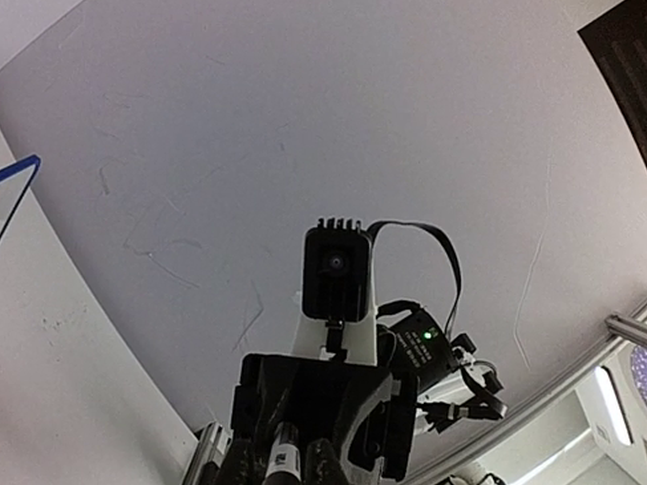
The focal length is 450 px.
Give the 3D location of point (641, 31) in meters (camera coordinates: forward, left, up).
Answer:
(1.520, -1.431, 0.903)

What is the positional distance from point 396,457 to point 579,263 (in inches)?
26.02

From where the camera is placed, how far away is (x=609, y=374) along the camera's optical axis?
141.96 inches

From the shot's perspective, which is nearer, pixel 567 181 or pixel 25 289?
pixel 25 289

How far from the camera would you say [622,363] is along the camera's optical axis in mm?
3253

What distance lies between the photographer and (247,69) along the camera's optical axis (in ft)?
2.213

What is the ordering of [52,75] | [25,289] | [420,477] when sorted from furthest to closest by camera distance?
[420,477]
[52,75]
[25,289]

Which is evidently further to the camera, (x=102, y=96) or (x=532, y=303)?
(x=532, y=303)

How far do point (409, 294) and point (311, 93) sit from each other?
35.5 centimetres

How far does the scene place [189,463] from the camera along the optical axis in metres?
0.620

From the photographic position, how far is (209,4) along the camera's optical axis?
2.164 feet

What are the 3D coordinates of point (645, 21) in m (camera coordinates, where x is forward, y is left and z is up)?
(1.468, -1.423, 0.924)

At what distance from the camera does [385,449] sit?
23.5cm

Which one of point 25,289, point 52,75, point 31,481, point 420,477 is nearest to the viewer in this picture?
point 31,481

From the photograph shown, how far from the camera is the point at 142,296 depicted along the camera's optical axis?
0.695m

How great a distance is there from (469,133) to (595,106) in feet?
0.901

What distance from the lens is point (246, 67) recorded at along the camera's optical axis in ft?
2.211

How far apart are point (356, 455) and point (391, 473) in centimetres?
3.9

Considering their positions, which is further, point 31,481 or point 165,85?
point 165,85

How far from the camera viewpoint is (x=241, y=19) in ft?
2.183

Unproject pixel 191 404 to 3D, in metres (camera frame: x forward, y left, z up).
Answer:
(0.715, 0.220, -0.278)

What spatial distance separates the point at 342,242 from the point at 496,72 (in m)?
0.610

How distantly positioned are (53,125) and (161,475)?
58.9 cm
